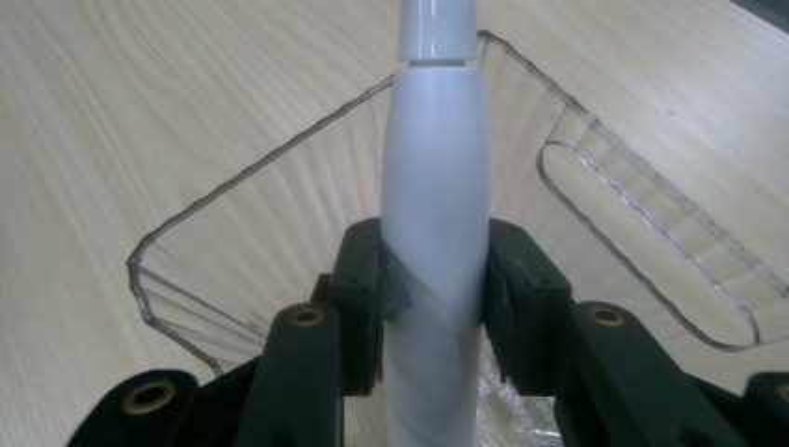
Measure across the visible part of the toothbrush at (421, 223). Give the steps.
Actual size ≈ 2.3 cm
Edges: (382, 223), (488, 223)
Apparent size = 488 - 382 = 106 px
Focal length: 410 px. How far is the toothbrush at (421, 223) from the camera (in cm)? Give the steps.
Depth = focal length × actual size / apparent size = 410 × 2.3 / 106 = 8.9 cm
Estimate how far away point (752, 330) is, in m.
0.177
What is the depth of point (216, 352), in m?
0.171
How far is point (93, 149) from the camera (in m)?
0.217
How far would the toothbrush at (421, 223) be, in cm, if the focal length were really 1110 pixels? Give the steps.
Depth = focal length × actual size / apparent size = 1110 × 2.3 / 106 = 24.1 cm
